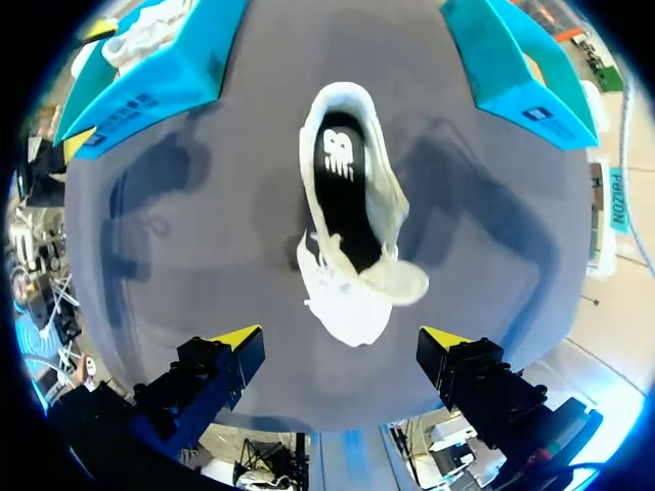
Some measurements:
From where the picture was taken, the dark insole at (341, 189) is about 23 cm away.
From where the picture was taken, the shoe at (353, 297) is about 21 cm away.
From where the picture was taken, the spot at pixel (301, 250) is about 26 cm away.
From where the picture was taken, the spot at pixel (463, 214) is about 29 cm away.
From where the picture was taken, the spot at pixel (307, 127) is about 17 cm away.
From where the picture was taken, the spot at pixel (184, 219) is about 25 cm away.
